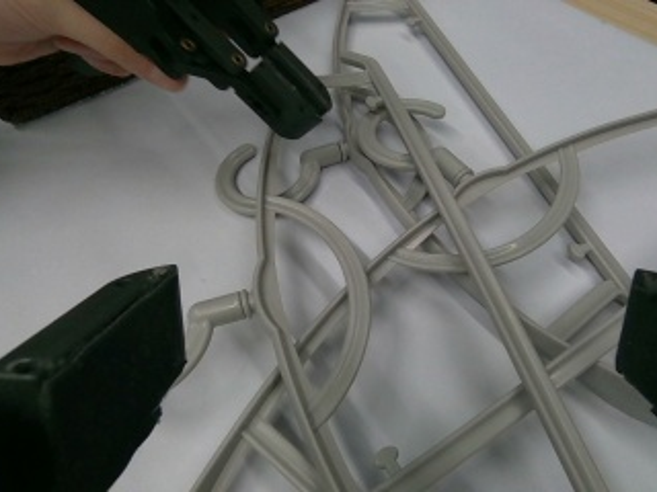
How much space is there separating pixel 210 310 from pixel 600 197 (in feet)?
0.75

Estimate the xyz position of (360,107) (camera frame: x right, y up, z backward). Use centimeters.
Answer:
(2.3, 9.7, -31.2)

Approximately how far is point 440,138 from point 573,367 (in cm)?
16.9

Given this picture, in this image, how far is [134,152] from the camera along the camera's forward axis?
307 millimetres

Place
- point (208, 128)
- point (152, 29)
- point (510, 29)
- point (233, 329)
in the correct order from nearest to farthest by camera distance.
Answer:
point (152, 29) → point (233, 329) → point (208, 128) → point (510, 29)

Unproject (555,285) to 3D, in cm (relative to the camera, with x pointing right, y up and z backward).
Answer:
(11.9, -2.1, -22.6)

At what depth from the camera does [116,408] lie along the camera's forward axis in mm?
69

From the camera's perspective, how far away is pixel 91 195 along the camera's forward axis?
11.41 inches

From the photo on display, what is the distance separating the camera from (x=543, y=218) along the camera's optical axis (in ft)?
0.75

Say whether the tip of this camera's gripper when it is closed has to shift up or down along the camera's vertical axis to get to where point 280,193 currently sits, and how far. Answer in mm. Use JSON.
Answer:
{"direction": "up", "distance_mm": 38}

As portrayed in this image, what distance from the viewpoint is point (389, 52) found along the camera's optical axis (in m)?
0.35

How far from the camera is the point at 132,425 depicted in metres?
0.07

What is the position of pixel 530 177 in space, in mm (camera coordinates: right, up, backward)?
(124, 42, -265)

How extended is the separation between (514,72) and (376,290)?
0.691ft

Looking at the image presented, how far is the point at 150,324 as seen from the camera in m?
0.08

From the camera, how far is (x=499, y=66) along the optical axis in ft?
1.08

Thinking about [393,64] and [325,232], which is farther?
[393,64]

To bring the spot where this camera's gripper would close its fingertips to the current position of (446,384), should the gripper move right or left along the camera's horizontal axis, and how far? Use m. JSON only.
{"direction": "right", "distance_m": 0.040}

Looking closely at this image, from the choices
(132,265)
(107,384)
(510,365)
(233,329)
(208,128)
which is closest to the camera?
(107,384)

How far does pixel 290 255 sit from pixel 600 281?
16.6 cm

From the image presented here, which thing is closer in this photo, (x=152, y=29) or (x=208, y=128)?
(x=152, y=29)

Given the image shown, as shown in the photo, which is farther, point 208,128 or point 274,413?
point 208,128

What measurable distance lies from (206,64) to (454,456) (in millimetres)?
193

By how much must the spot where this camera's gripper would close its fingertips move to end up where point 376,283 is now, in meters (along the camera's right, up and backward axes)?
(0.010, -0.014, -0.124)

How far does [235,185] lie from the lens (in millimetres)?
280

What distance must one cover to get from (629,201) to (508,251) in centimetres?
10.0

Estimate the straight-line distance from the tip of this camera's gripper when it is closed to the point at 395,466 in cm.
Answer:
11.4
